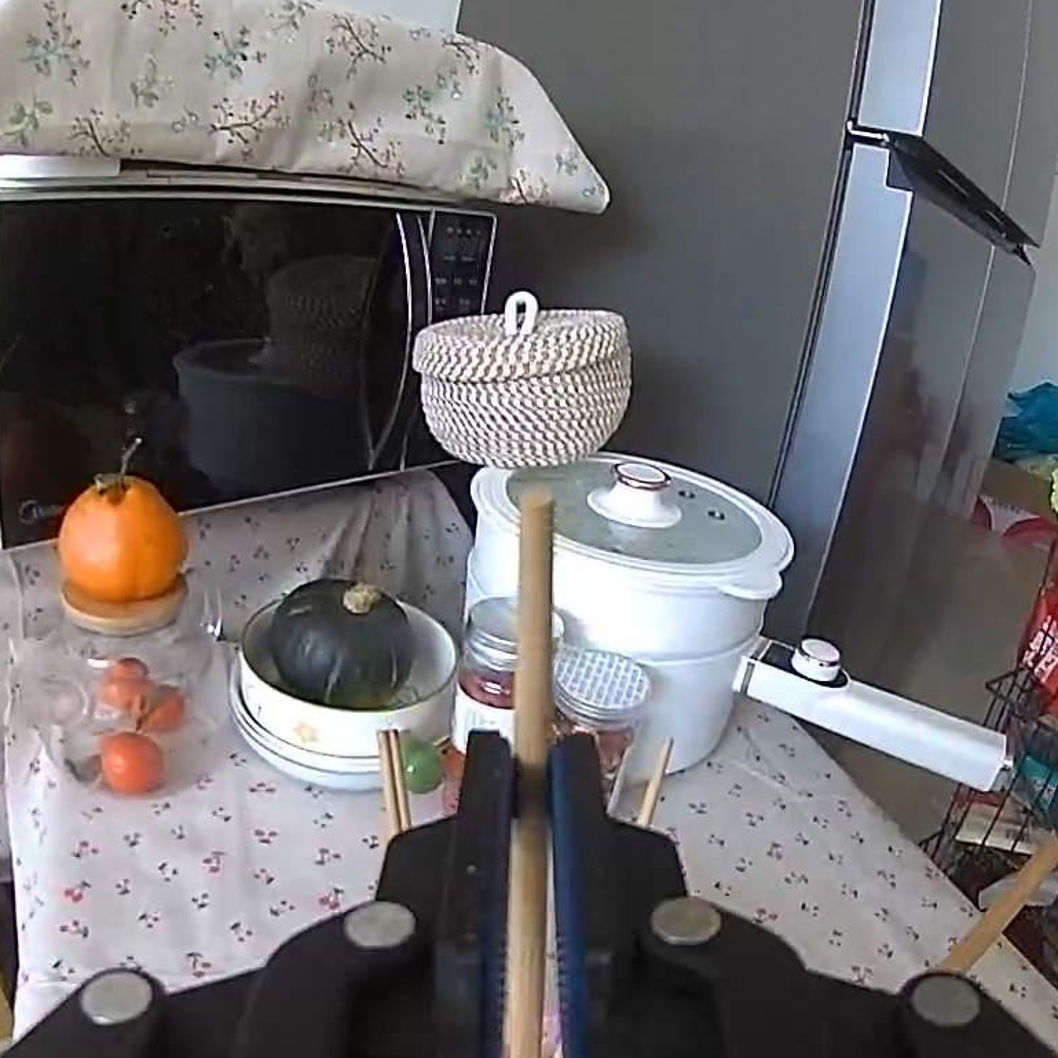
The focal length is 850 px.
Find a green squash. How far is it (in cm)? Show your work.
Pixel: (340, 639)
Edge pixels: (267, 633), (414, 654)
Span in the image = √((414 - 267)² + (654 - 633)²) = 148 px
Actual span ≈ 10.0 cm
Distance = focal length · actual span / span in the image = 850 · 10.0 / 148 = 57.4 cm
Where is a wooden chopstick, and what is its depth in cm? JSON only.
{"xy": [996, 925], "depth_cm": 16.2}
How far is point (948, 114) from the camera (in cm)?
65.9
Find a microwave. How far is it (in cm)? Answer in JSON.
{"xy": [218, 328], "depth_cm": 58.1}
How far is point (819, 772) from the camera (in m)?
0.642
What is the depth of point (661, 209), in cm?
81.6
